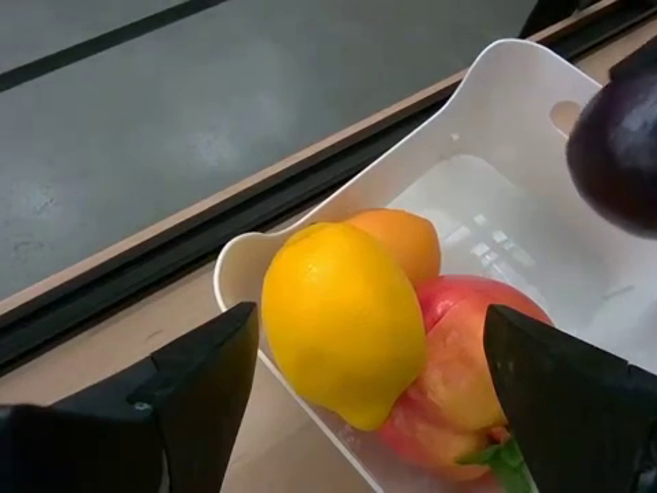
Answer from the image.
1. Does dragging the red fruit at pixel <446, 422> leftward take it away from the middle of the image?
no
2. In the camera image, which way does the gripper travel when it goes straight from the lemon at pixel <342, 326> over to the red fruit at pixel <446, 422>: right or left?
right
